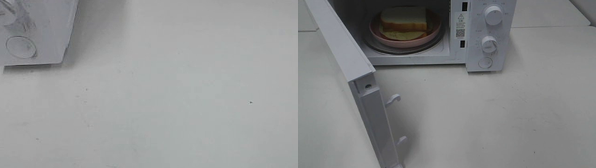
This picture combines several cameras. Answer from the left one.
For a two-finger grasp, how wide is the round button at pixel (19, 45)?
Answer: Approximately 3.6 centimeters.
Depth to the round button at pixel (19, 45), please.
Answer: Approximately 50.4 centimeters.
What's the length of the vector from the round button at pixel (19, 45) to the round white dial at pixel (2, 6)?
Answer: Approximately 6.9 centimeters.
